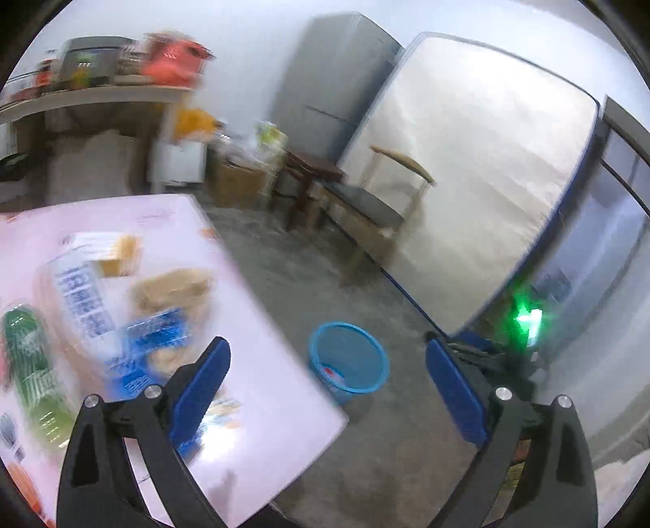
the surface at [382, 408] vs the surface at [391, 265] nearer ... The surface at [382, 408].
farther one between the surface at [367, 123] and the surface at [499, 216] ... The surface at [367, 123].
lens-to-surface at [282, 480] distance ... 18 centimeters.
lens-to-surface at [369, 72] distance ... 142 centimeters.
